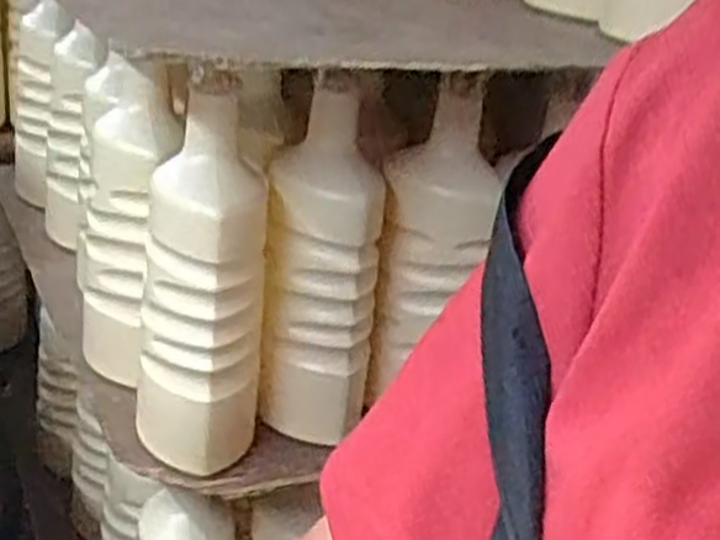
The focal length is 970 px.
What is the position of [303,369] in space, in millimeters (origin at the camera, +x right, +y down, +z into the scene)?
(-35, 62, 608)

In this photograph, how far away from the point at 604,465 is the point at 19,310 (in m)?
1.250

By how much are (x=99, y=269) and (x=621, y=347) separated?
1.553 ft

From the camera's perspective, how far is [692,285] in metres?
0.227

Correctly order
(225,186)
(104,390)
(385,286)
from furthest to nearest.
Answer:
1. (104,390)
2. (385,286)
3. (225,186)

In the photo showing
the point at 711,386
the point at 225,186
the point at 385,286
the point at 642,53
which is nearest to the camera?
the point at 711,386

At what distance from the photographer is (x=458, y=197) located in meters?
0.594

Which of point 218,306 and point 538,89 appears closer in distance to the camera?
point 218,306

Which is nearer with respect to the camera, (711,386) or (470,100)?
(711,386)

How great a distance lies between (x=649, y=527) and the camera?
0.699 feet

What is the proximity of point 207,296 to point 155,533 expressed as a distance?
0.210 meters

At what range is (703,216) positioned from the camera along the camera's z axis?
229mm

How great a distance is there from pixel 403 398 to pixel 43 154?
26.87 inches

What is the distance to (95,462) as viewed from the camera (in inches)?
35.07

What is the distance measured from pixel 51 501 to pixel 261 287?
63.8 cm

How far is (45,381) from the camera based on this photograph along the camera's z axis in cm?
99.6

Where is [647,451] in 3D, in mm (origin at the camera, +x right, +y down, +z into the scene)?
(64, 40, 218)

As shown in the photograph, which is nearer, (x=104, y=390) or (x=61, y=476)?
(x=104, y=390)

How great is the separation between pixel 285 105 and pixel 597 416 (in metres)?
0.479

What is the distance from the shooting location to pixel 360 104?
23.32 inches

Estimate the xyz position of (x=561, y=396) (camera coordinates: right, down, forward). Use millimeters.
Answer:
(50, 31, 243)

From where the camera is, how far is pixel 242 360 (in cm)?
56.6

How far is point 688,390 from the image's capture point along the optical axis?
0.218 m
